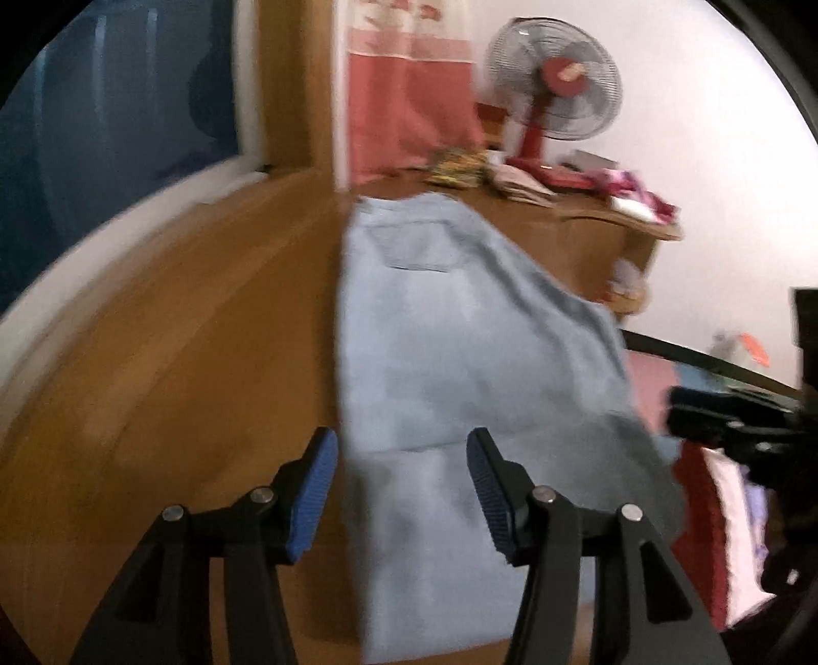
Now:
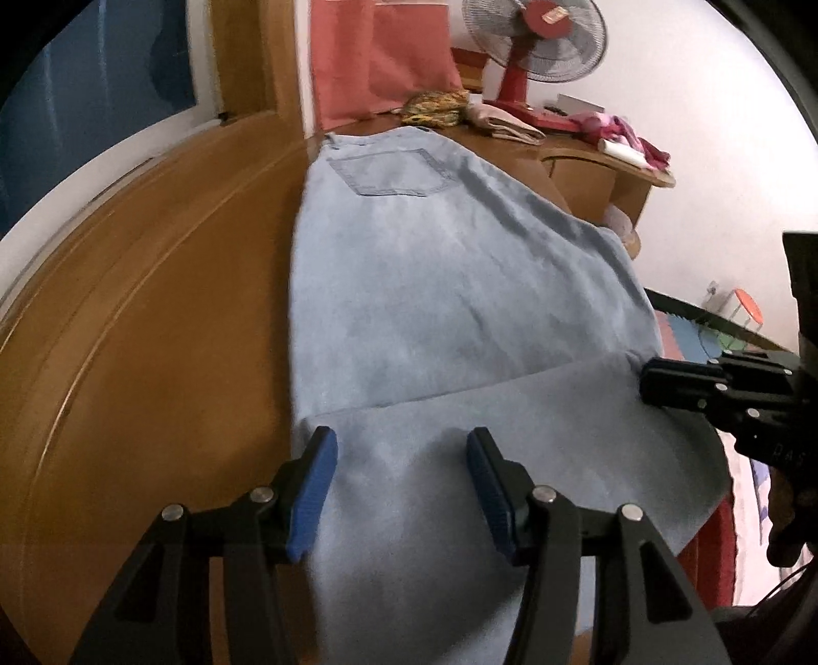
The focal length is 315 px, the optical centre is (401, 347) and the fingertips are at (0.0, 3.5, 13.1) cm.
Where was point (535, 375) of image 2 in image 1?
[531, 432]
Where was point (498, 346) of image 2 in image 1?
[502, 409]
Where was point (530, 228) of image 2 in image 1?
[534, 306]
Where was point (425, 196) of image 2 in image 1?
[446, 272]
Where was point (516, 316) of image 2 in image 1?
[517, 385]
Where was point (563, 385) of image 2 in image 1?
[553, 439]
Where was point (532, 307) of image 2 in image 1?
[531, 377]
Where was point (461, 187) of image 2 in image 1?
[478, 262]
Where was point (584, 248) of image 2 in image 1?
[577, 324]
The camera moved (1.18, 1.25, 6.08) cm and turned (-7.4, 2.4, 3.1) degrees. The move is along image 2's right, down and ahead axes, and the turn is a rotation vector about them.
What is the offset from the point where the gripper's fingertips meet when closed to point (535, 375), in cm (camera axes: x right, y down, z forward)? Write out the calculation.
Match in image 1: (531, 432)
Lens distortion: too large to triangulate
Depth ≈ 14.3 cm
Right of the camera ≈ 6.5 cm
Down from the camera ≈ 1.4 cm
From the fingertips = (right, down, depth) - fingertips = (6.5, 1.4, 14.3) - (0.0, 3.5, 13.1) = (6.5, -2.1, 1.2) cm
Between the fingers? no
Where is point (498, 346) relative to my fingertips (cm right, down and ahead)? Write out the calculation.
Match in image 1: (502, 409)
Lens distortion: too large to triangulate
Depth ≈ 16.0 cm
Right of the camera ≈ 5.1 cm
Down from the camera ≈ -0.1 cm
From the fingertips = (right, down, depth) - fingertips = (5.1, -0.1, 16.0) - (0.0, 3.5, 13.1) = (5.1, -3.6, 2.9) cm
Between the fingers? no
